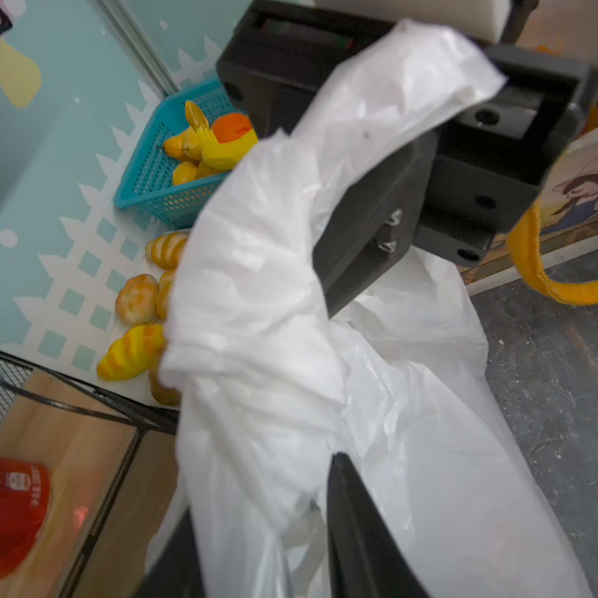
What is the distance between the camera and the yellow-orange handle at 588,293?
Roughly 26.4 centimeters.
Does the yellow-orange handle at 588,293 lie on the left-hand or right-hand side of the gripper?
Right.
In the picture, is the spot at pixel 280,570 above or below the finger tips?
Below.
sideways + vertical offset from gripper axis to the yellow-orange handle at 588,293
23.5 centimeters right, 4.2 centimeters down.
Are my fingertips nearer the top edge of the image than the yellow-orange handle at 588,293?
No.
